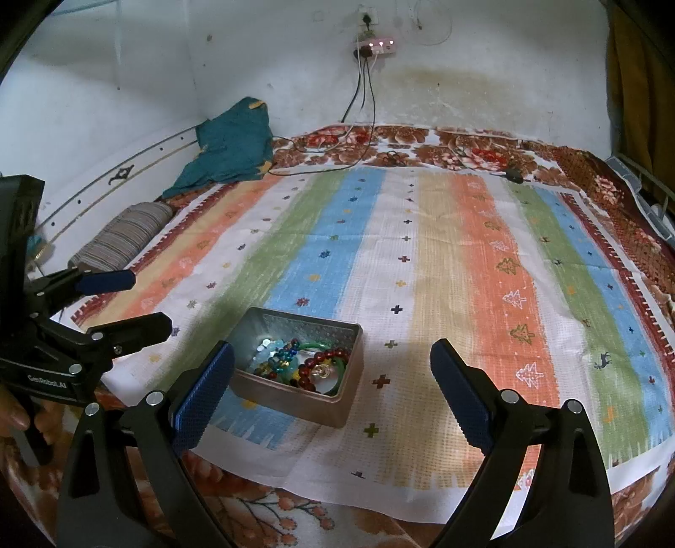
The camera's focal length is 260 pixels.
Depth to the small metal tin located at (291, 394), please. Approximately 8.4 in.
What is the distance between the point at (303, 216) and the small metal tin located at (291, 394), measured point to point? Approximately 17.7 in.
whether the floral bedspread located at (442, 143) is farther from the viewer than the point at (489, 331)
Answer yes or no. Yes.
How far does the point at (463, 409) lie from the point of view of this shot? Approximately 3.0 in.
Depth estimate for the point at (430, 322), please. Approximately 12.7 in.
